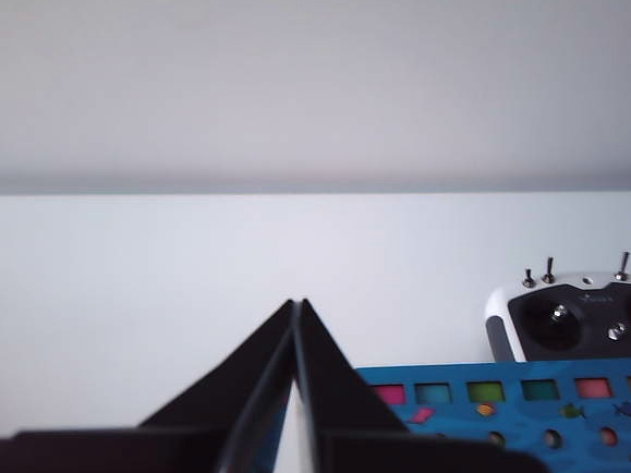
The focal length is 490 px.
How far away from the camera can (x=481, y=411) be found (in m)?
0.35

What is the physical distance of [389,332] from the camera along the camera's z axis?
46.8 cm

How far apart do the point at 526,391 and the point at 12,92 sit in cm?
58.8

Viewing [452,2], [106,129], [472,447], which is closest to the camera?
[472,447]

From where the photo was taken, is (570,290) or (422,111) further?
(422,111)

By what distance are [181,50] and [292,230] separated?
223 millimetres

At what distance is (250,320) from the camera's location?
478 millimetres

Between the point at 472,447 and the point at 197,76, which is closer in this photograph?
the point at 472,447

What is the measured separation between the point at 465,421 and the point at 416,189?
34.0 centimetres

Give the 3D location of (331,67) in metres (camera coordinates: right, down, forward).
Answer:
(0.017, -0.179, 0.525)

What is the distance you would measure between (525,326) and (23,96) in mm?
564

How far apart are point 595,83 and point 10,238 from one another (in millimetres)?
667

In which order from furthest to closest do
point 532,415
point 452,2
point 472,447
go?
point 452,2 → point 532,415 → point 472,447

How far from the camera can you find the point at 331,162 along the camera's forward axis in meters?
0.61

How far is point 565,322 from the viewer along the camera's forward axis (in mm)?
405

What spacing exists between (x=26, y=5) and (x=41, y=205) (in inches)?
8.94

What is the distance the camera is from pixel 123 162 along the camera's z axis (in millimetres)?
615

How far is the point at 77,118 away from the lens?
573 millimetres

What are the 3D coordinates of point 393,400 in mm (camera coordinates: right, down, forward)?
(57, 119, 357)

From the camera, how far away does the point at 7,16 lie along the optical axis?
0.49 meters

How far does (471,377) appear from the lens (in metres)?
0.36

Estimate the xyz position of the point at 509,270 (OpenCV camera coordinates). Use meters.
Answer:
(0.207, 0.037, 0.527)

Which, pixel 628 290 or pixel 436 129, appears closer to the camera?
pixel 628 290
